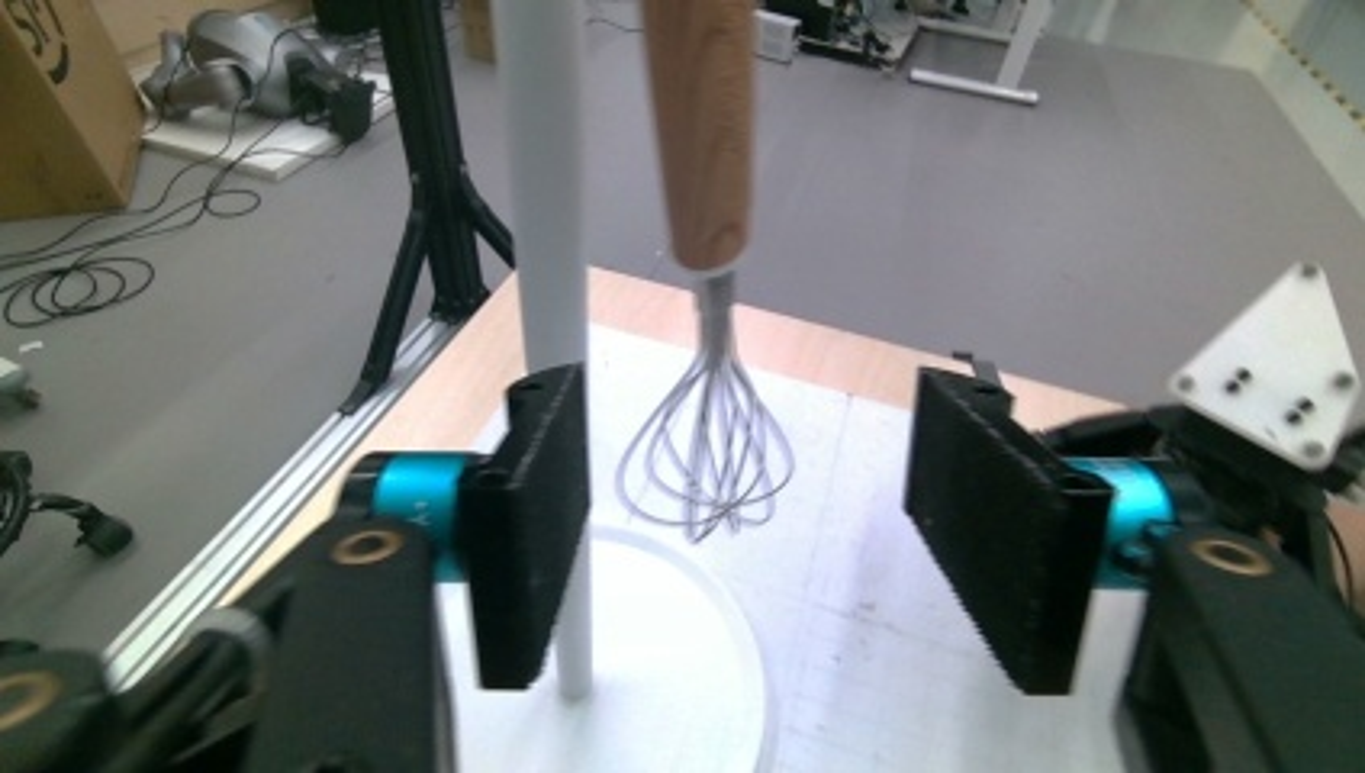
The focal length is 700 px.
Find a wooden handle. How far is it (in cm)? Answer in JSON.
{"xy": [709, 217], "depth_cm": 17.2}
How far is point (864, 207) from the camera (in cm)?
206.0
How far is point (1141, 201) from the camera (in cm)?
223.5
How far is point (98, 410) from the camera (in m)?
1.312
